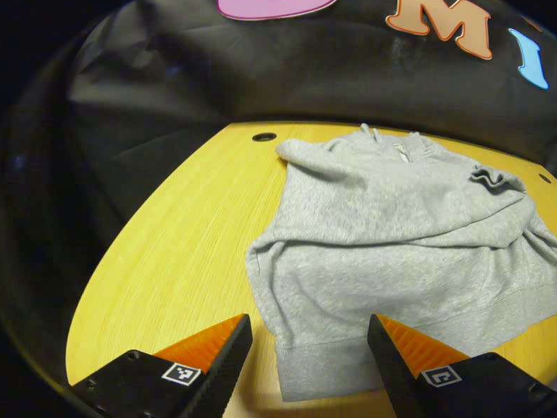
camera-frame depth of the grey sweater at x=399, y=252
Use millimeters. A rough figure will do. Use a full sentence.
The estimated depth of the grey sweater at x=399, y=252 from the camera is 189 mm.

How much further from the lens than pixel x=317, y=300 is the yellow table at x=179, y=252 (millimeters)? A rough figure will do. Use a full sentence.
From the camera, the yellow table at x=179, y=252 is more distant than pixel x=317, y=300 by 67 mm.

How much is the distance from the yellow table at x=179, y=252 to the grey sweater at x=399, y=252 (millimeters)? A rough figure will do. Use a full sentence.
The segment joining the yellow table at x=179, y=252 and the grey sweater at x=399, y=252 has a length of 232 mm.

